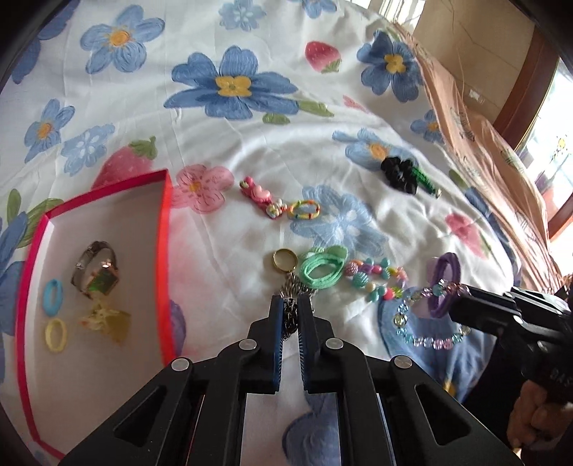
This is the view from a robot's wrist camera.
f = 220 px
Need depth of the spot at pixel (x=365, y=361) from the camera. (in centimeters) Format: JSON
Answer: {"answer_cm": 7.0}
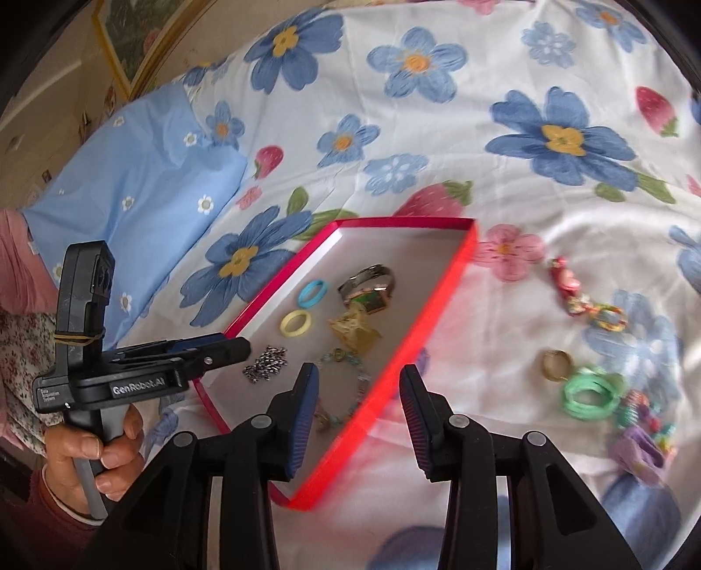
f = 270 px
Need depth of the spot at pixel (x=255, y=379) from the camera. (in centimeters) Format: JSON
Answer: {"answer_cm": 25.4}
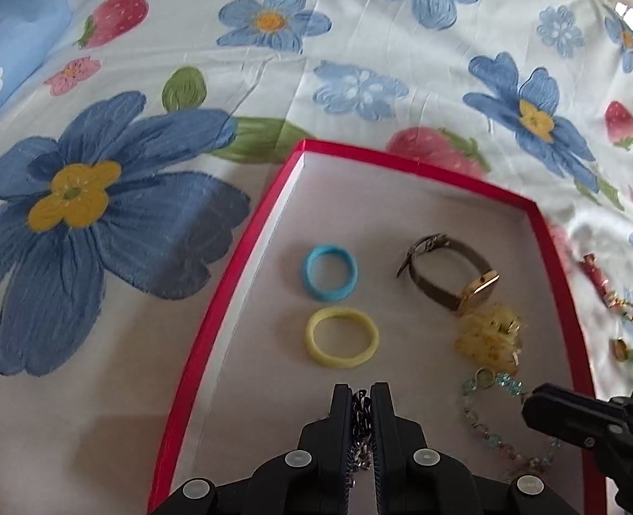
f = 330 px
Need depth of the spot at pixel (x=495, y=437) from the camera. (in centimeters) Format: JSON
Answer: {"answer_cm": 13.9}
